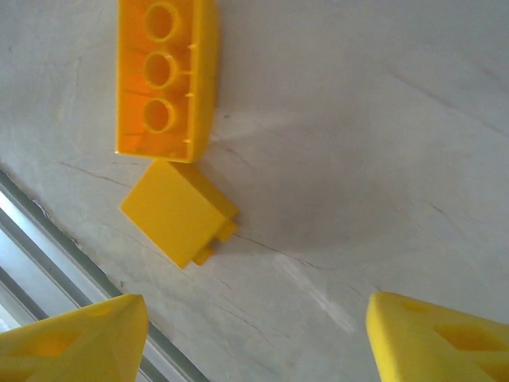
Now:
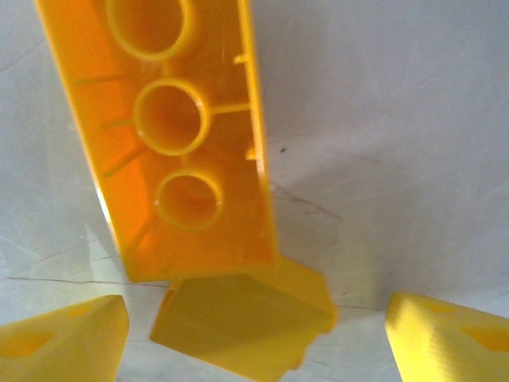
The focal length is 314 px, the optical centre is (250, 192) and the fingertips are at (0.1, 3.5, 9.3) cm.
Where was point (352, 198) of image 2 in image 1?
[263, 157]
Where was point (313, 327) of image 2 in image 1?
[211, 225]
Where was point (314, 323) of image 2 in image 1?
[212, 222]
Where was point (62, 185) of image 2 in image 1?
[106, 111]
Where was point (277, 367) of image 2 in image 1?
[186, 253]
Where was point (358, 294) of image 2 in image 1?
[259, 232]
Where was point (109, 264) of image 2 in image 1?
[114, 167]
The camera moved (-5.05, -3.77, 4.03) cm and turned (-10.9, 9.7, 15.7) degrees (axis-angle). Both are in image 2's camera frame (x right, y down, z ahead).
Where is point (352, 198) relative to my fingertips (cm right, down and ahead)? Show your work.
In image 1: (263, 157)
Lens distortion: small
Without the rotation = (263, 157) rotated by (10.9, -9.7, -15.7) degrees = (191, 100)
Parallax in x = 191 − 352 = -161 px
Pixels from centre = 191 − 250 = -59 px
Depth = (focal length × move right − pixels from centre × move ahead) / parallax = (314 × (-5.05) − (-59) × 4.03) / (-161) = (-1585.7 − (-237.77)) / (-161) = -1347.93 / (-161) = 8.4 cm
Right of the camera = (x − centre x) × depth / focal length = (352 − 250) × 8.4 / 314 = 2.7 cm
Down from the camera = (y − centre y) × depth / focal length = (198 − 192) × 8.4 / 314 = 0.2 cm
Offset = (right, down, depth) − fingertips = (2.7, 0.2, 8.4) − (0.1, 3.5, 9.3) = (2.6, -3.3, -0.9) cm
Between the fingers? no
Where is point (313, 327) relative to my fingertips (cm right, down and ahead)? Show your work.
In image 1: (211, 225)
Lens distortion: small
Without the rotation = (211, 225) rotated by (10.9, -9.7, -15.7) degrees = (159, 183)
Parallax in x = 159 − 313 = -154 px
Pixels from centre = 159 − 250 = -91 px
Depth = (focal length × move right − pixels from centre × move ahead) / parallax = (314 × (-5.05) − (-91) × 4.03) / (-154) = (-1585.7 − (-366.73)) / (-154) = -1218.97 / (-154) = 7.9 cm
Right of the camera = (x − centre x) × depth / focal length = (313 − 250) × 7.9 / 314 = 1.6 cm
Down from the camera = (y − centre y) × depth / focal length = (327 − 192) × 7.9 / 314 = 3.4 cm
Offset = (right, down, depth) − fingertips = (1.6, 3.4, 7.9) − (0.1, 3.5, 9.3) = (1.5, -0.1, -1.4) cm
Between the fingers? yes
